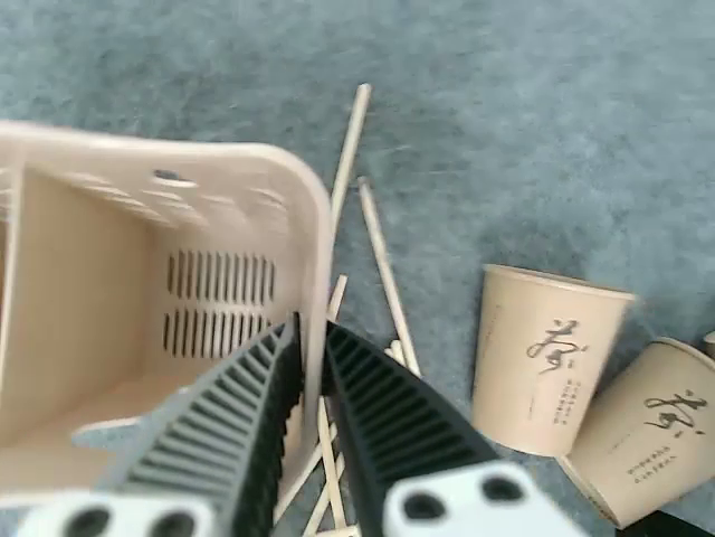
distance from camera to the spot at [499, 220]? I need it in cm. 25.1 centimeters.
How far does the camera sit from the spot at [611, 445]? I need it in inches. 9.4 inches.
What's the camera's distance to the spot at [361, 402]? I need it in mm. 99 millimeters.
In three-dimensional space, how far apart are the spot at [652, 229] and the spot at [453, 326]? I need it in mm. 116 millimeters.
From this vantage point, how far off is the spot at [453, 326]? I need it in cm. 25.2 centimeters.
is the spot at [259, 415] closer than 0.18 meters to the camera Yes.
